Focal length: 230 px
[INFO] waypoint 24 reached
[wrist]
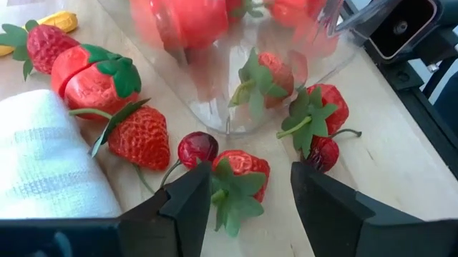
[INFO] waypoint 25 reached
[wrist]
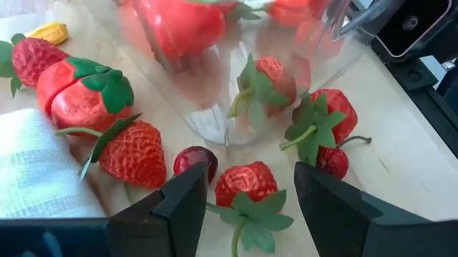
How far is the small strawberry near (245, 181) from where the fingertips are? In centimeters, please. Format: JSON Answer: {"result_cm": 0.8}
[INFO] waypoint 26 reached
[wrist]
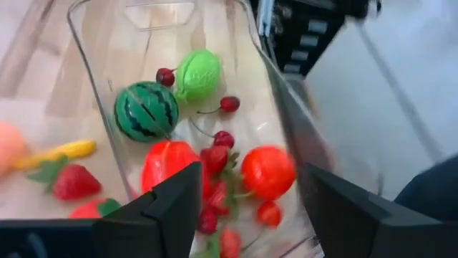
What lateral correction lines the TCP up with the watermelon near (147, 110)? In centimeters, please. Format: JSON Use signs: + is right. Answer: {"right_cm": -8.6}
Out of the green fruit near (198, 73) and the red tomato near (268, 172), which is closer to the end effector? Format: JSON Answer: {"result": "red tomato"}
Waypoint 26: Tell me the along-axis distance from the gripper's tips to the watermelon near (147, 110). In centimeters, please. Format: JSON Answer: {"result_cm": 10.4}
